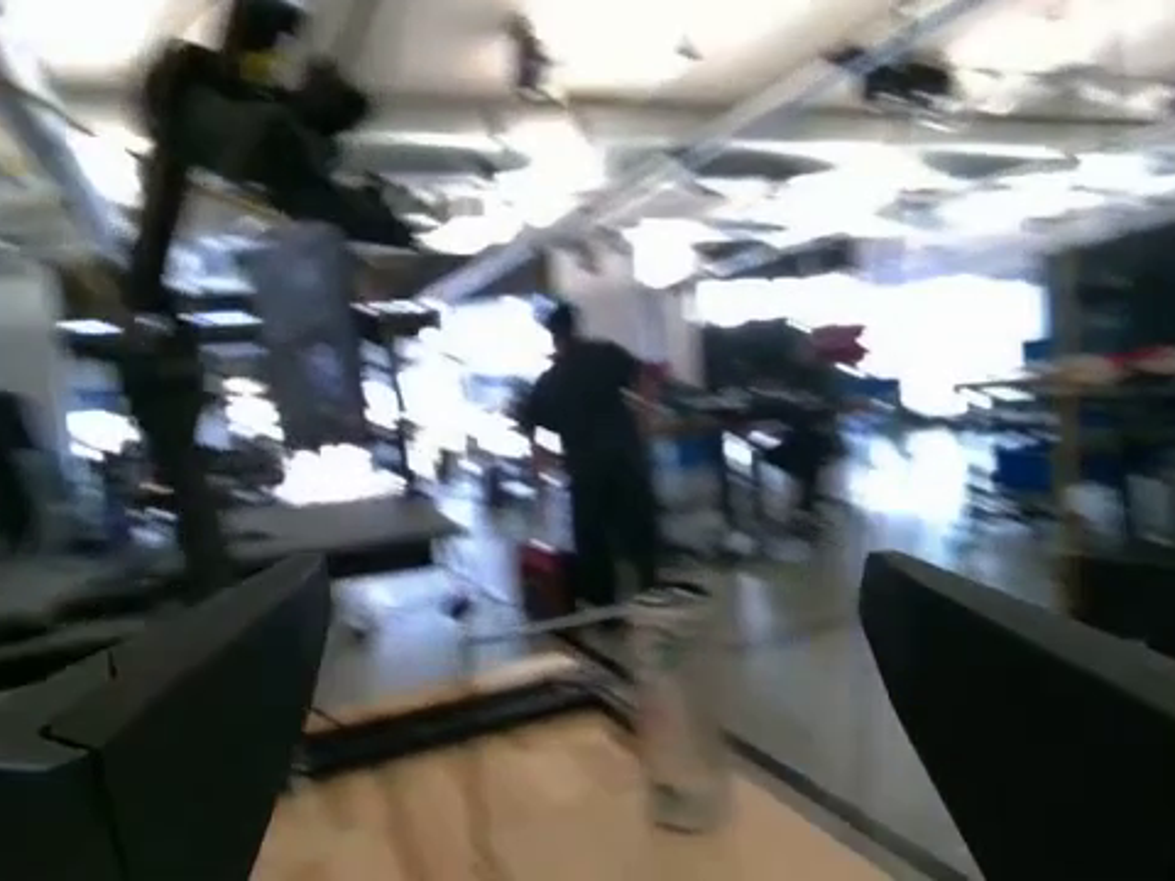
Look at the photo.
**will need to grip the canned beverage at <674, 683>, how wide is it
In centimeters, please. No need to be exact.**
About 5 cm.

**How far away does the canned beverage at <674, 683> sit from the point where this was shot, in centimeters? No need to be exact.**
About 52 cm.

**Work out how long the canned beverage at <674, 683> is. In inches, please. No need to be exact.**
About 6 in.

